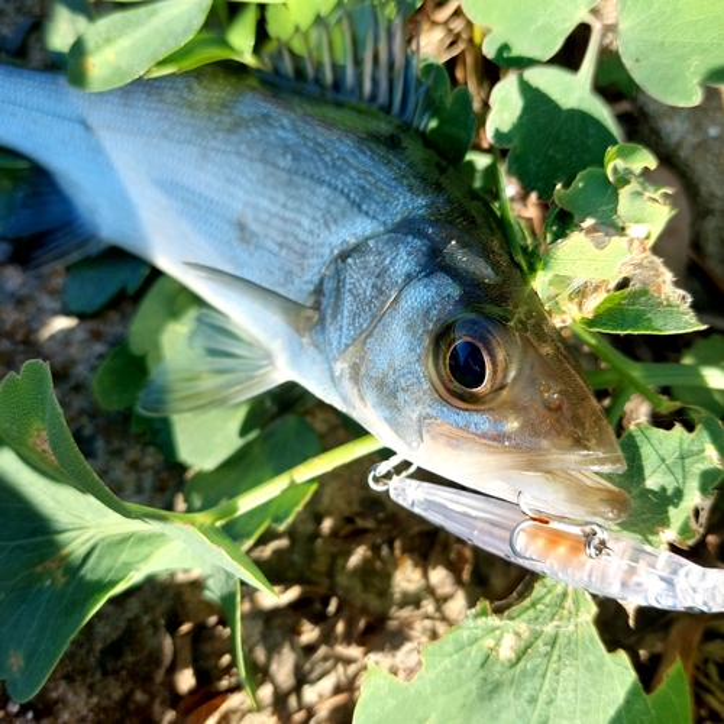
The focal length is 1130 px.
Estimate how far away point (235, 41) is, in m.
0.209
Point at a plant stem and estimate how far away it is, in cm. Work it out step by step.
Pixel: (287, 481)
Endpoints: (193, 522), (377, 439)
Apparent size = sqrt((377 - 193)**2 + (522 - 439)**2) = 202 px
Real size ~ 3.6 cm
Depth = focal length * real size / apparent size = 1130 * 3.6 / 202 = 20.1 cm
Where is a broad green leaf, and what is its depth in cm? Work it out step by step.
Pixel: (549, 126)
Endpoints: (494, 87), (601, 165)
Apparent size = sqrt((601 - 494)**2 + (165 - 87)**2) = 132 px
Real size ~ 2.3 cm
Depth = focal length * real size / apparent size = 1130 * 2.3 / 132 = 19.7 cm
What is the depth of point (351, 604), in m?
0.227
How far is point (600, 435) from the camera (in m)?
0.162
